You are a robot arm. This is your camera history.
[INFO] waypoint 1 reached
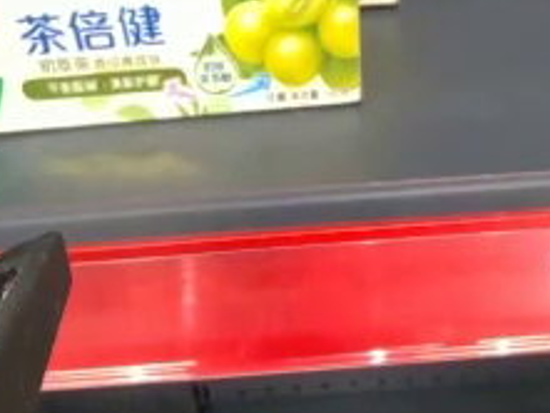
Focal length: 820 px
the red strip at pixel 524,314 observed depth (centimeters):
22.5
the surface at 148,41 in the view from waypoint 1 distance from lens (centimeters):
25.5
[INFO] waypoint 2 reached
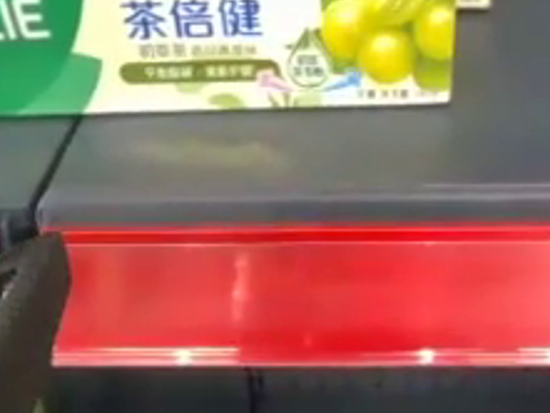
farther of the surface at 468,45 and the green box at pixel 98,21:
surface at 468,45
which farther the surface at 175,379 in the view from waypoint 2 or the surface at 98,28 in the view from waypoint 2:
surface at 175,379 in the view from waypoint 2
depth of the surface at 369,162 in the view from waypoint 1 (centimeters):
23.6
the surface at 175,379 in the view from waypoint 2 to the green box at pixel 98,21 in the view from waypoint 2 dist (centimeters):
51.4
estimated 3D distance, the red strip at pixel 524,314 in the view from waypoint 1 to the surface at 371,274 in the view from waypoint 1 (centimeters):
4.5
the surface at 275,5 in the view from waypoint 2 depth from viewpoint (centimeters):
25.3
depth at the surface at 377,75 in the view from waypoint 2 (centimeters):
26.2
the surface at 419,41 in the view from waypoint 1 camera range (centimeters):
30.7
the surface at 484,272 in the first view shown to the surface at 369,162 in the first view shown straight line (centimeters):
4.5
